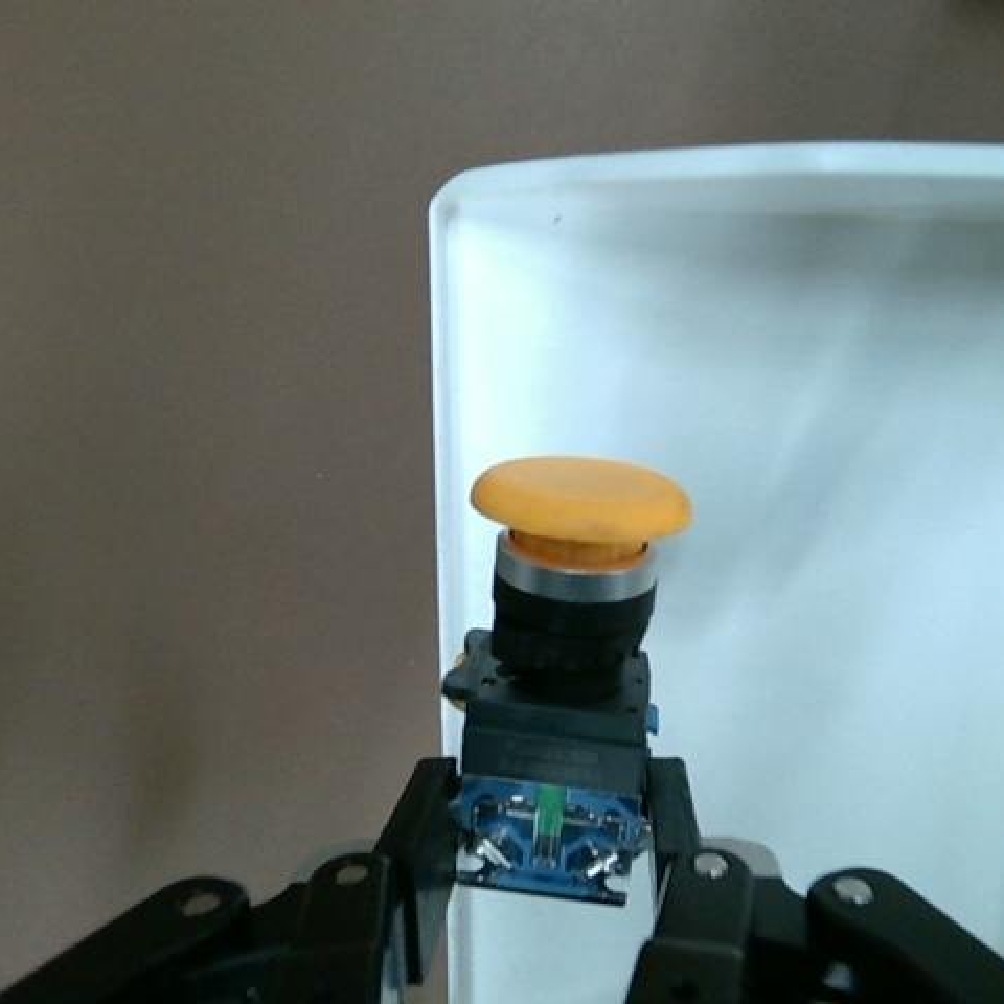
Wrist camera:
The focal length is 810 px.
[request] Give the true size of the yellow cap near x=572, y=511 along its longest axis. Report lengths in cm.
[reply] It measures roughly 3.6 cm.
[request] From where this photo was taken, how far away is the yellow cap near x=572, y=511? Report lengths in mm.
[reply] Its depth is about 134 mm.
